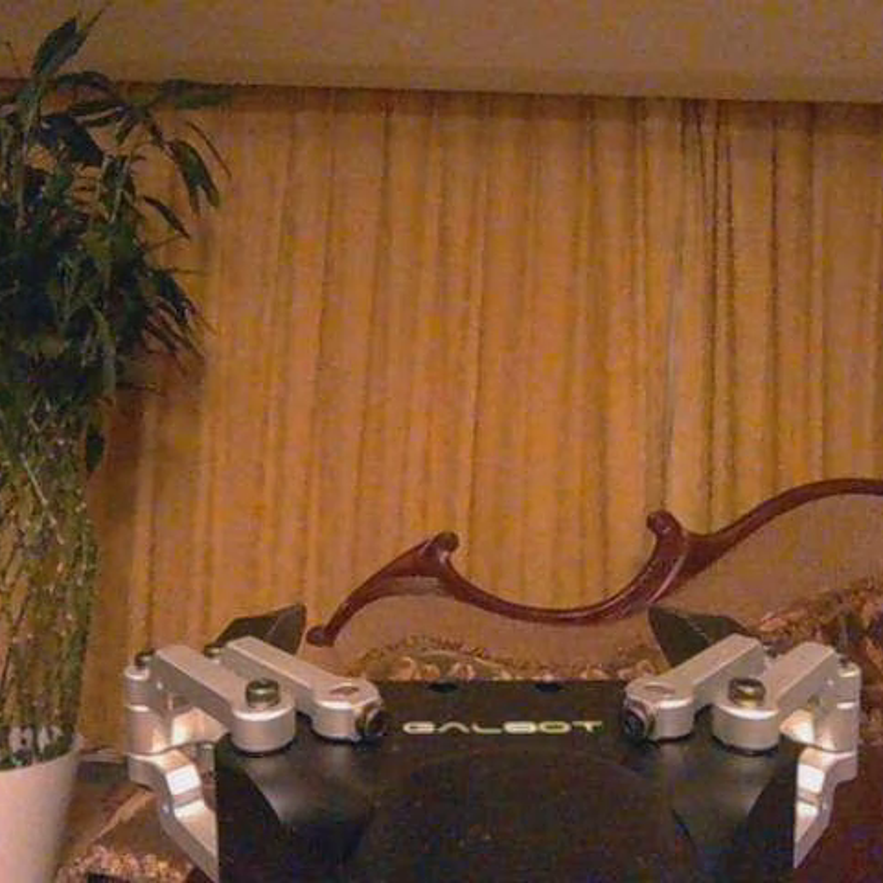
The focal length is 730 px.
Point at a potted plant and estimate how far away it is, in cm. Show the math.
Position in the image: (28, 267)
Endpoints: (36, 52), (42, 766)
Span in the image = √((42 - 36)² + (766 - 52)²) = 714 px
Real span ≈ 170.7 cm
Depth = focal length · real span / span in the image = 730 · 170.7 / 714 = 174.5 cm
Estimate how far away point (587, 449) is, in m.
2.393
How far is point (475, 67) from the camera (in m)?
2.231
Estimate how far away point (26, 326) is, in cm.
168.5
